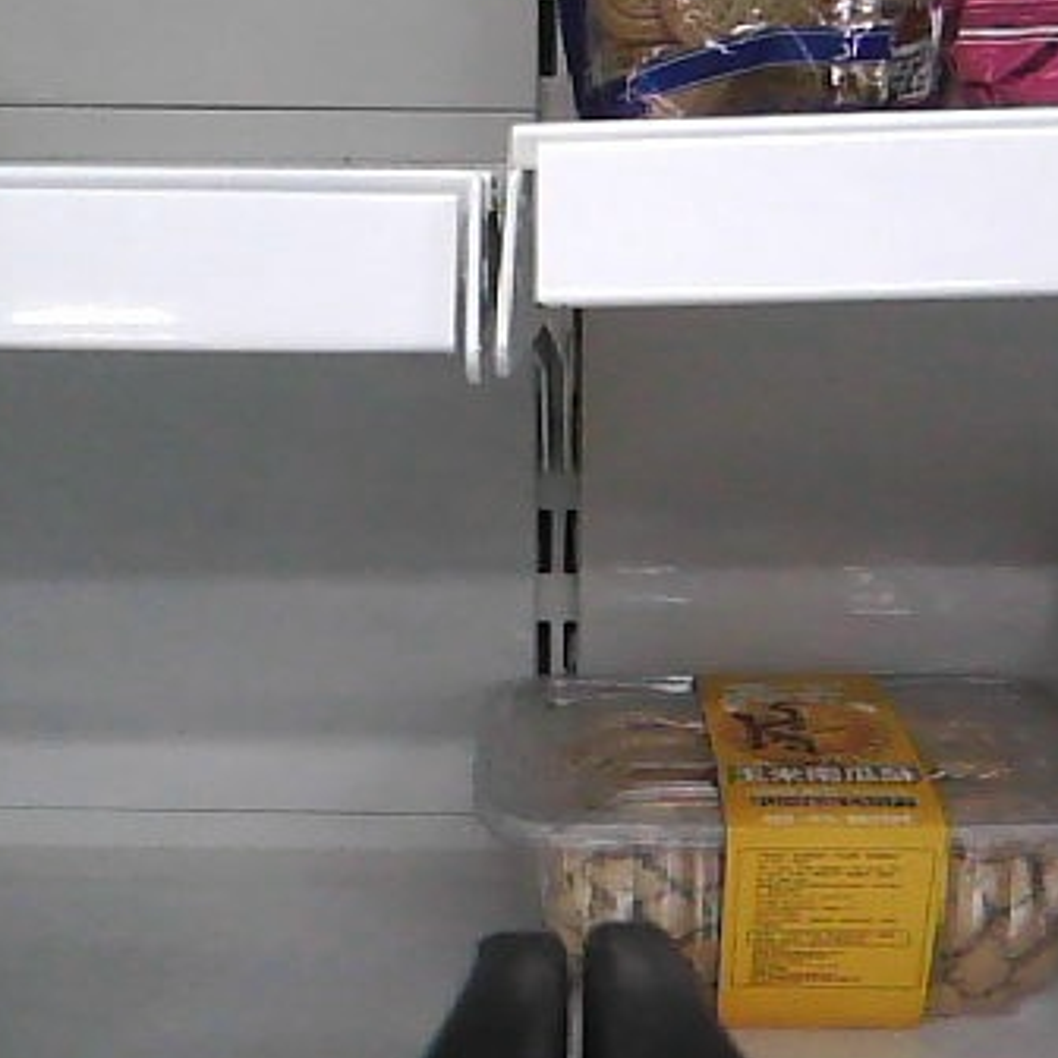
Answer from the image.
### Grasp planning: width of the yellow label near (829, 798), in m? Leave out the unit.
0.072

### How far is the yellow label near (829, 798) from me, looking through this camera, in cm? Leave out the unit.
52.5

